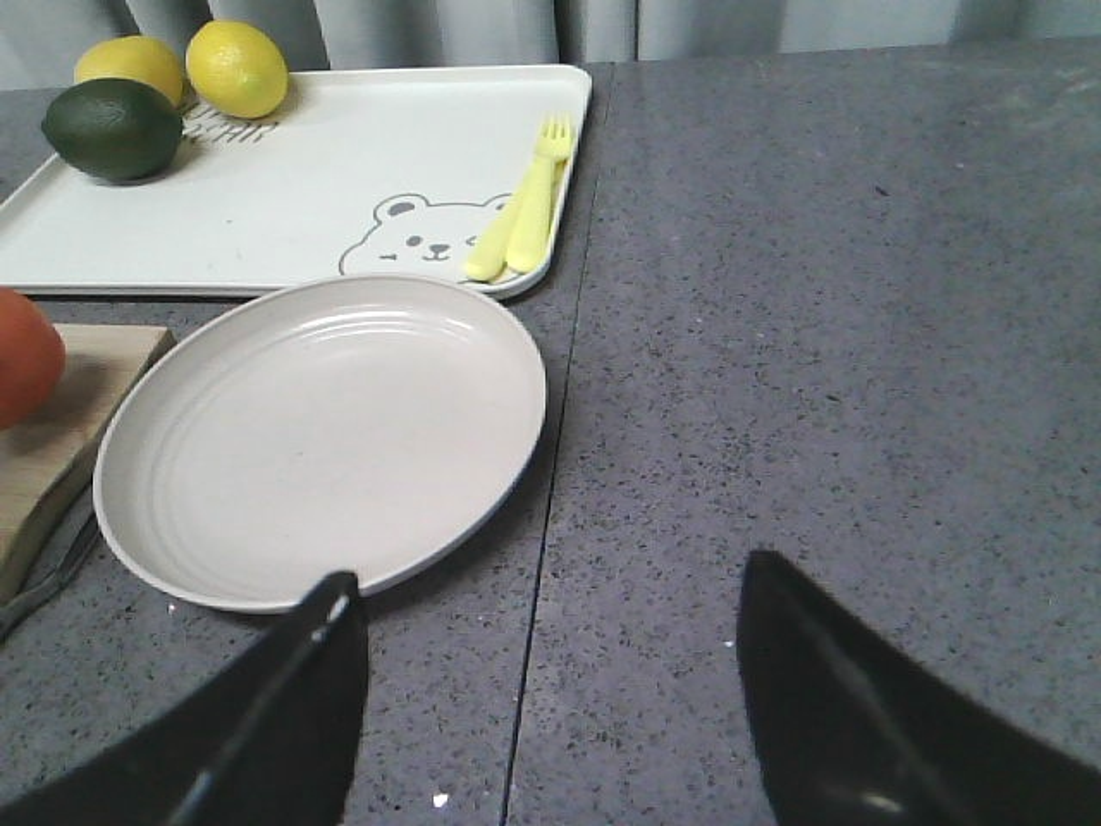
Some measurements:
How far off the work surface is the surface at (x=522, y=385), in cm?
Its height is 1.8 centimetres.

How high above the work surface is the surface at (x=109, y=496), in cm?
Its height is 2.4 centimetres.

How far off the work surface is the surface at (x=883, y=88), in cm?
Its height is 0.0 centimetres.

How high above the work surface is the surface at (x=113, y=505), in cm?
Its height is 2.2 centimetres.

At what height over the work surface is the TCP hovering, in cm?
The tips are 18.2 centimetres up.

